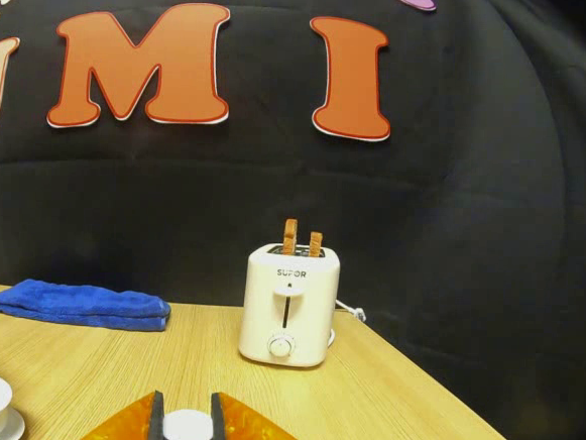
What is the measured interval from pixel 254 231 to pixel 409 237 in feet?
1.056

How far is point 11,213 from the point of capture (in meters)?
0.486

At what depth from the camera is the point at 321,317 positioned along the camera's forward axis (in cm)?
38.8

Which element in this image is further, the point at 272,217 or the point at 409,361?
the point at 272,217

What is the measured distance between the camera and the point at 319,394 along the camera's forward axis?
0.332 m

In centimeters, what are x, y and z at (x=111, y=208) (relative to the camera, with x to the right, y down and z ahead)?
(-33.7, -3.2, 53.7)

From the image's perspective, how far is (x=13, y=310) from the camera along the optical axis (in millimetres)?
391

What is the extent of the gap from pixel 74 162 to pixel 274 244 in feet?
1.384

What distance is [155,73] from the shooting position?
1.666 feet

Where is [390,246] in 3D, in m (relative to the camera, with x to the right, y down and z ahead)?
(0.204, 0.055, 0.641)

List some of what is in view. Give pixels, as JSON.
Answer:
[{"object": "lid", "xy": [188, 428]}]

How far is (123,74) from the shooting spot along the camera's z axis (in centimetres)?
49.6

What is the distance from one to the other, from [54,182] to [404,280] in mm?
755

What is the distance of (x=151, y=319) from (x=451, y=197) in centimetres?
65.5

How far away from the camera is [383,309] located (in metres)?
0.664

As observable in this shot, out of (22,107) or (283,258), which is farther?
(22,107)

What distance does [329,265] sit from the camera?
15.24 inches
